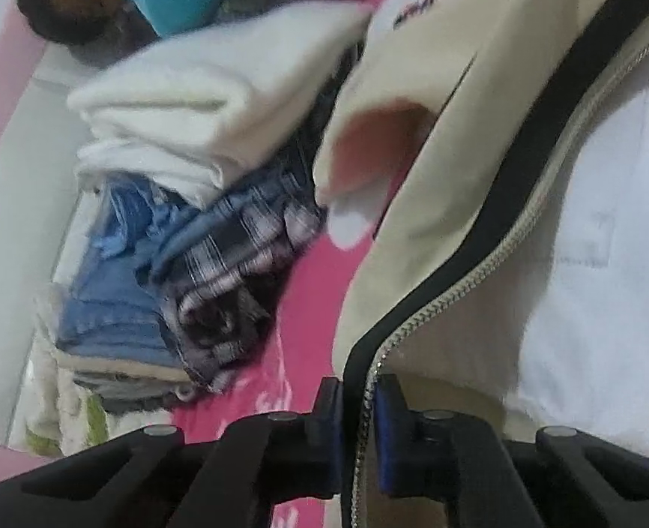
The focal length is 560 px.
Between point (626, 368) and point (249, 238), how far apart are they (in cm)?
34.0

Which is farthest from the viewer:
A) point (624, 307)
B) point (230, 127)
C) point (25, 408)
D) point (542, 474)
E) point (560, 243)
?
point (25, 408)

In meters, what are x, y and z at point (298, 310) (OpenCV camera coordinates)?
(-0.020, 0.035, 0.422)

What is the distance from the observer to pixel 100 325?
56.3 cm

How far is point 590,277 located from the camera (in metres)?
0.169

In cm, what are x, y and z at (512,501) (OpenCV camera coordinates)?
(2.4, 3.1, 6.6)

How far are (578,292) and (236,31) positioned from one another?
0.442 meters

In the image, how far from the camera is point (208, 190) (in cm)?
46.4

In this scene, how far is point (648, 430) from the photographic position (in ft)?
0.420

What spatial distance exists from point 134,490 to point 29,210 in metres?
0.990

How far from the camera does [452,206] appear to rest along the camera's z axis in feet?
0.607

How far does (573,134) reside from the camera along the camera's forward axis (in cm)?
17.8

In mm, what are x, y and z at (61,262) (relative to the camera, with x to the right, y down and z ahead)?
(-460, -3, 900)

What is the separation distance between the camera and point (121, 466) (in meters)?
0.077

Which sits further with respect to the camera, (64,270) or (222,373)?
(64,270)

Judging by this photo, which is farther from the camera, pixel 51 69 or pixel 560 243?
pixel 51 69

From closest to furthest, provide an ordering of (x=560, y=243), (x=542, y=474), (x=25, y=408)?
(x=542, y=474) → (x=560, y=243) → (x=25, y=408)

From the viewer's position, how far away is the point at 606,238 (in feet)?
0.546

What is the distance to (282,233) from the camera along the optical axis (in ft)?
1.472

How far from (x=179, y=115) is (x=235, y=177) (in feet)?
0.237

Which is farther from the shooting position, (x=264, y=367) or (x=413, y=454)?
(x=264, y=367)

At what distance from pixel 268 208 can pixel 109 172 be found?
20.7 centimetres

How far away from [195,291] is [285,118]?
0.160 m
